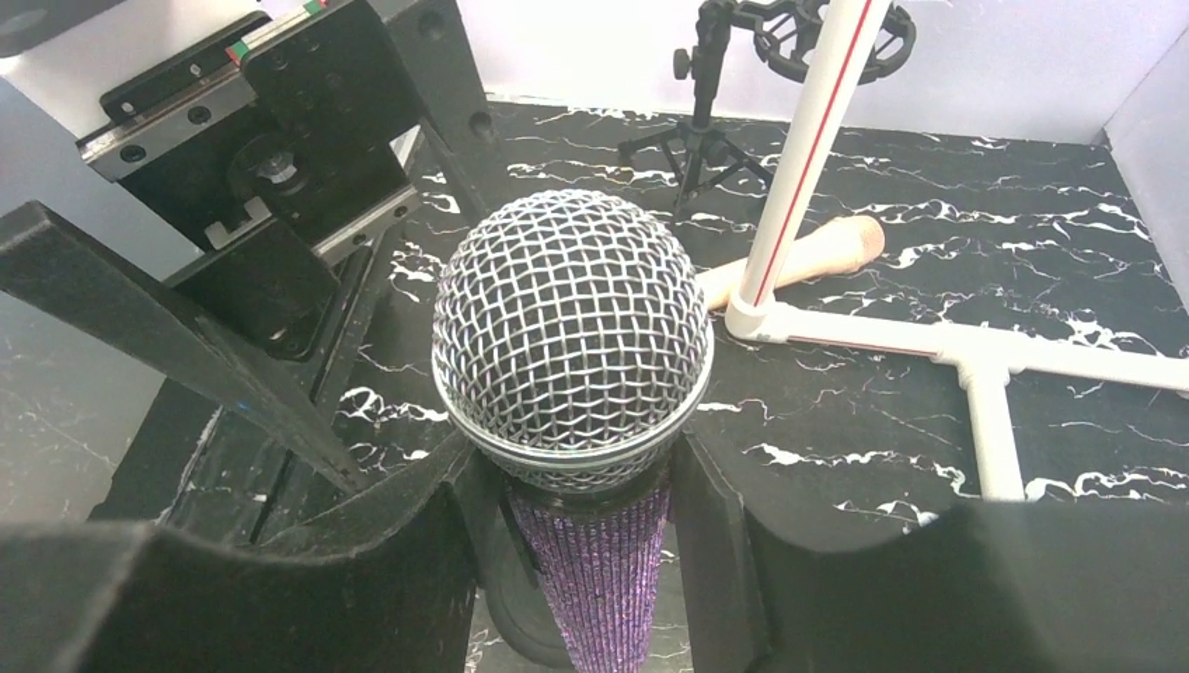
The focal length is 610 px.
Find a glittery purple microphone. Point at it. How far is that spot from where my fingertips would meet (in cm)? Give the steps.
Where the fingertips would meet: pixel (587, 420), depth: about 14.9 cm
Glittery purple microphone: pixel (571, 323), depth: about 8.9 cm
Forward = object depth - fingertip depth = 8.9 - 14.9 = -6.0 cm
Right of the fingertips: about -0.2 cm
Down from the fingertips: about -2.2 cm
Distance = sqrt(forward^2 + right^2 + down^2) = sqrt((-6.0)^2 + (-0.2)^2 + (-2.2)^2) = 6.4 cm
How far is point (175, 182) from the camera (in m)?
0.177
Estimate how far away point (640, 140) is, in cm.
59.2
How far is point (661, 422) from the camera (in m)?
0.095
